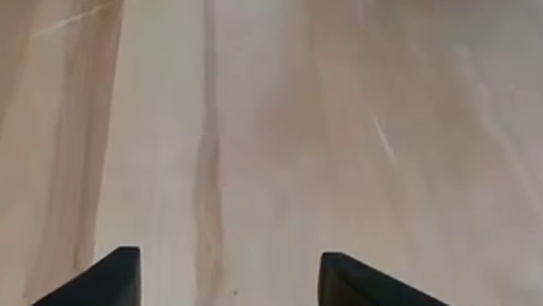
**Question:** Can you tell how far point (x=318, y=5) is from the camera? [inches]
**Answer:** About 12 inches

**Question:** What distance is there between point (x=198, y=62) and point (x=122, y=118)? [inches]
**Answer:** About 2 inches

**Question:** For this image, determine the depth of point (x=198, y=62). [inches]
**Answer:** About 10 inches

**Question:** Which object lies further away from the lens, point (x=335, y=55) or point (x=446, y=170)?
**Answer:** Point (x=335, y=55)

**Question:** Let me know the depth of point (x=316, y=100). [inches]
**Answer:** About 10 inches

